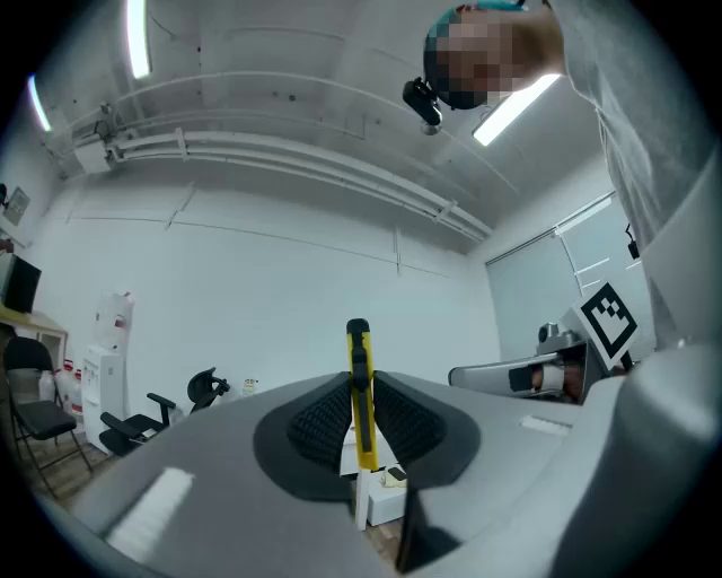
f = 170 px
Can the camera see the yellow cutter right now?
yes
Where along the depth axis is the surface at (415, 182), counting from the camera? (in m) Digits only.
2.36
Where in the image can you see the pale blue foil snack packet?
can't see any pale blue foil snack packet
